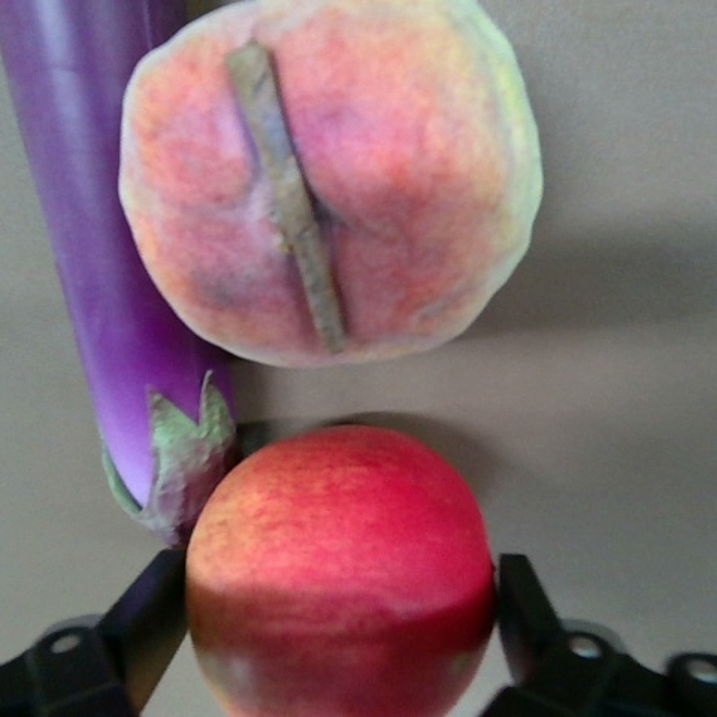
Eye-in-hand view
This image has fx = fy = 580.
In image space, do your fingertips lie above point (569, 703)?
yes
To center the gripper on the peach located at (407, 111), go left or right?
right
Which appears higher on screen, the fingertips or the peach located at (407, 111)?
the peach located at (407, 111)
